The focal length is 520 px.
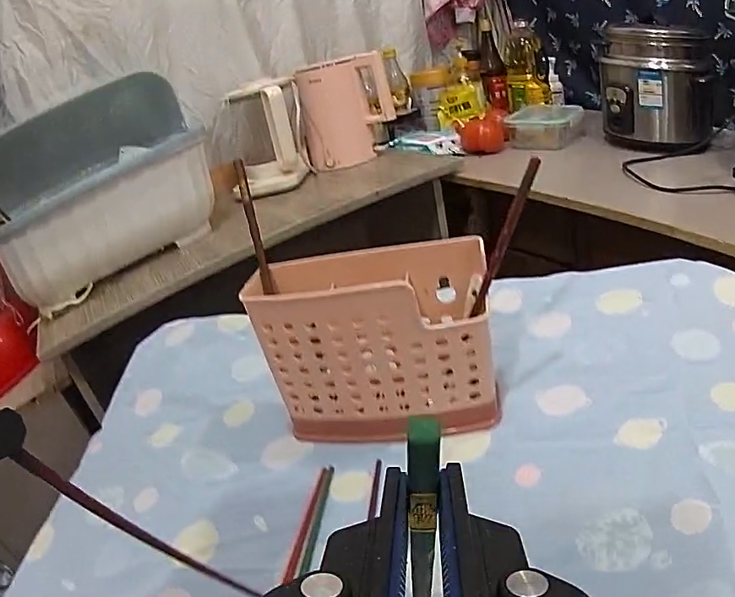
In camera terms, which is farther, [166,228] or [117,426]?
[166,228]

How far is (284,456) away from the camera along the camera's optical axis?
0.44m

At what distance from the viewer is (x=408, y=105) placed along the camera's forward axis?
4.062 ft

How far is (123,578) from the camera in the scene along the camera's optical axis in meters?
0.36

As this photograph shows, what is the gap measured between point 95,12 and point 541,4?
1.14m

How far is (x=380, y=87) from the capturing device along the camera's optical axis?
1.01m

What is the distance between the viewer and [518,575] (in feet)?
0.22

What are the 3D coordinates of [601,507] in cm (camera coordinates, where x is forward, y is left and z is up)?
(31.2, -15.9, -14.2)

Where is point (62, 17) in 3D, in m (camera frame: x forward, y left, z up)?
(0.802, 0.615, 0.570)

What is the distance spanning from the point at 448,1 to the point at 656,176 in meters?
0.81

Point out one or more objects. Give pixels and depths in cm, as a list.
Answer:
- pink holder (376,363): 39.8 cm

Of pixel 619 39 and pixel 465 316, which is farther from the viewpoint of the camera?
pixel 619 39

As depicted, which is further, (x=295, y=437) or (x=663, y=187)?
(x=663, y=187)

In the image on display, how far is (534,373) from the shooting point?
0.45 meters

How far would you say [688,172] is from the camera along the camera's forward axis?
78.7cm

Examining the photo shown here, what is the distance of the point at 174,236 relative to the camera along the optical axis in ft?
2.79

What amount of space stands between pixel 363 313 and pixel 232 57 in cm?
89.8

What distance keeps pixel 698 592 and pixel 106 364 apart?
81.8 centimetres
